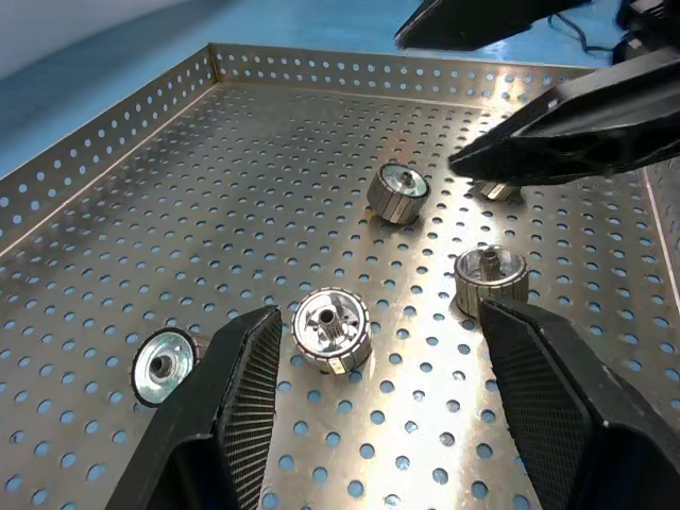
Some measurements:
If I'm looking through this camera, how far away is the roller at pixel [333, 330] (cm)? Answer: 20.4 centimeters
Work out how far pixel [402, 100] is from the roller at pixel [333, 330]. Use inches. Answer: 10.9 inches
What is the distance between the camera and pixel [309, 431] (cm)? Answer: 18.3 centimeters
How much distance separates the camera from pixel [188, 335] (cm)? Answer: 20.7 centimeters
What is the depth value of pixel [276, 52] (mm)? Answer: 422 millimeters
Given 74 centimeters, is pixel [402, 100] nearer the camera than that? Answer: yep
